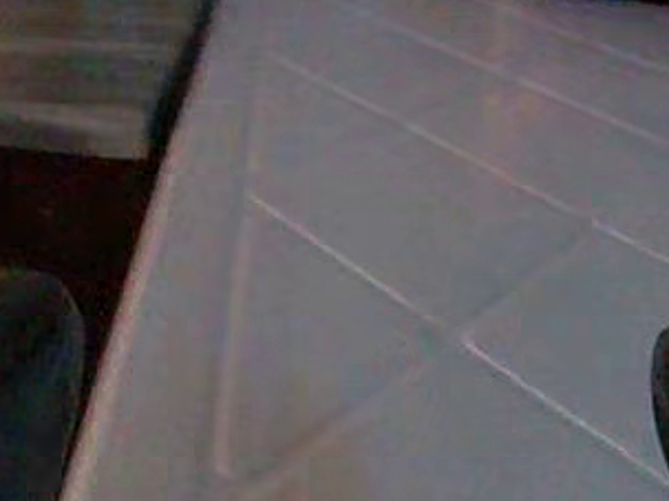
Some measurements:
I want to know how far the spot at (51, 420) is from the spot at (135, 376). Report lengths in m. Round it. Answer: 0.15 m
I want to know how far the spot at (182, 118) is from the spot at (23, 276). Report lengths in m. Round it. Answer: 0.30 m
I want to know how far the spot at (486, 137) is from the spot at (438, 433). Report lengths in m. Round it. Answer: 0.20 m
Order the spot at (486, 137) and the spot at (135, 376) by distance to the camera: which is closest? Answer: the spot at (135, 376)
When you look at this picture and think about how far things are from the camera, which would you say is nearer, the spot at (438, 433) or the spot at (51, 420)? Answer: the spot at (51, 420)
